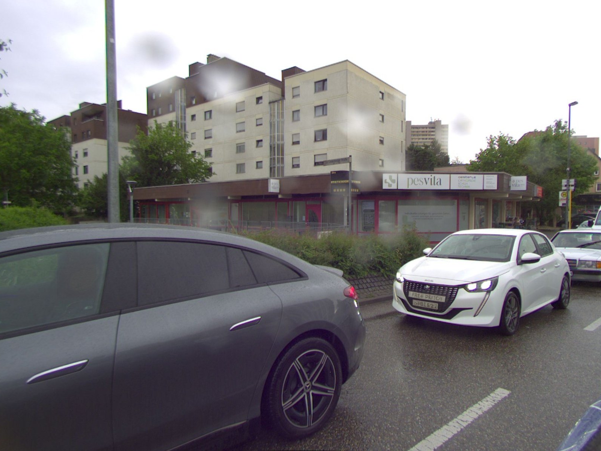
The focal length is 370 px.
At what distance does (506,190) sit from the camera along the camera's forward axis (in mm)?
22110

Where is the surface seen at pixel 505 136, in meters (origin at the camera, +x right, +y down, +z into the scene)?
(24.51, -10.18, 44.19)

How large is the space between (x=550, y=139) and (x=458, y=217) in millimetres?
26826

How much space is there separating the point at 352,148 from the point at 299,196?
1821 cm

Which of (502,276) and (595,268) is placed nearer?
(502,276)

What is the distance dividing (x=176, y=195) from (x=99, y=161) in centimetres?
3614

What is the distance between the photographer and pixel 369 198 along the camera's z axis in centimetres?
2190

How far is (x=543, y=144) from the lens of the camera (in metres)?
40.9

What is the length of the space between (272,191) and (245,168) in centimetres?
2662

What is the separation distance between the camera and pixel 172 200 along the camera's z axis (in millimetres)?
35527

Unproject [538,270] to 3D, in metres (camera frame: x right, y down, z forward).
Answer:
(3.68, 0.67, 5.75)

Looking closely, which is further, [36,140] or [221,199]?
[36,140]

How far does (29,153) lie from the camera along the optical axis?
34.5 metres

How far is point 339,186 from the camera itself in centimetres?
1667

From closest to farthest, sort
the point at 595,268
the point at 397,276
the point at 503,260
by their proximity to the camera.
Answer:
the point at 503,260
the point at 397,276
the point at 595,268

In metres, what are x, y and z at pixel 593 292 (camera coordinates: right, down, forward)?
(6.63, 1.47, 8.40)

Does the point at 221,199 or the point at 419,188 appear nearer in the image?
the point at 419,188

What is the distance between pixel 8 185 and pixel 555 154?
61.6 m

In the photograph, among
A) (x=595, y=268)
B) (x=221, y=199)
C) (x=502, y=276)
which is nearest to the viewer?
(x=502, y=276)

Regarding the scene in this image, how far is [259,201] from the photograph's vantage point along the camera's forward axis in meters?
27.7

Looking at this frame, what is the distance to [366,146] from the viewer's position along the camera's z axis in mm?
43347

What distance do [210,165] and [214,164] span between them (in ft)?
21.5

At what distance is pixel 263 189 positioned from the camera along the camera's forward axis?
25481 millimetres
